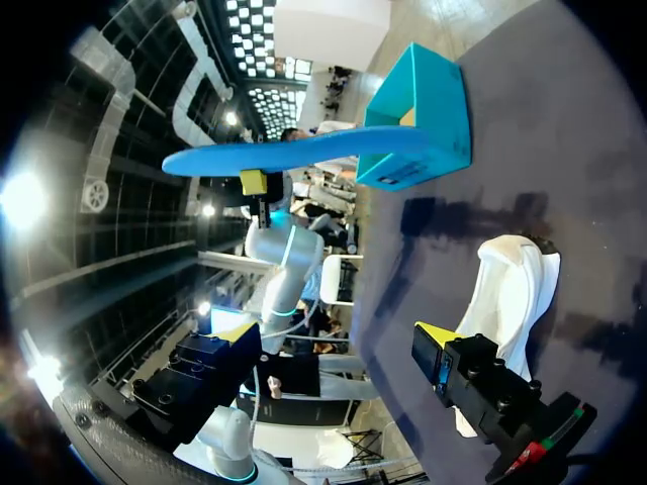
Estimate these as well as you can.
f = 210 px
### From this vantage point, how far off is the insole at <293, 150>? Use meters. Answer in a sentence.
I'd say 0.16 m.

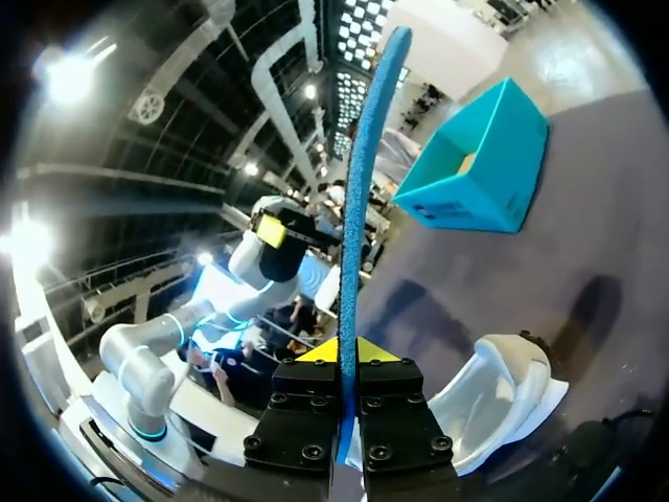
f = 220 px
### From this vantage point, how far off is the insole at <361, 209>? Use meters. Answer in a sentence.
I'd say 0.07 m.

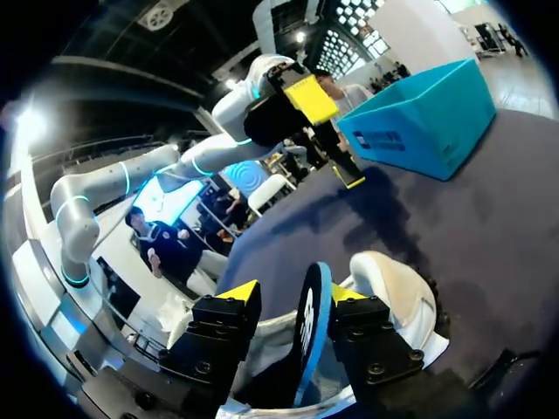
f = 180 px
### From this vantage point, how far off is the surface at <421, 210>? Use meters. Answer in a sentence.
I'd say 0.22 m.

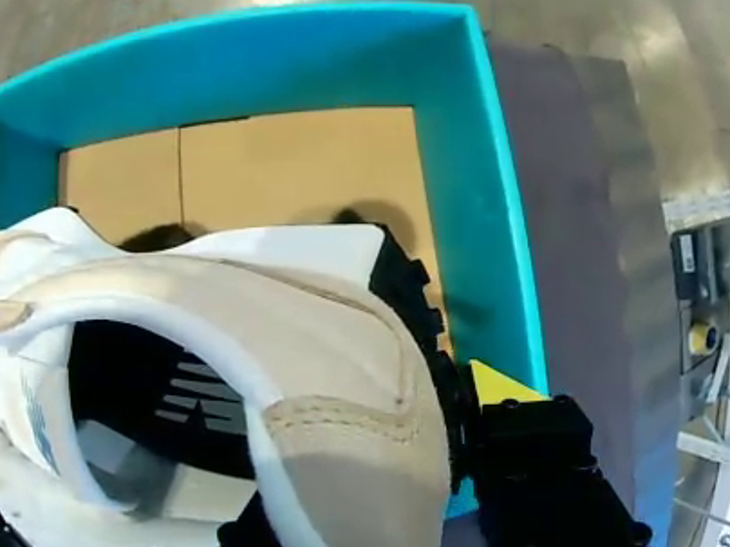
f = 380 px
### From this vantage point, how far off is the open teal shoebox at <458, 159>? Use meters. Answer in a sentence.
I'd say 0.24 m.

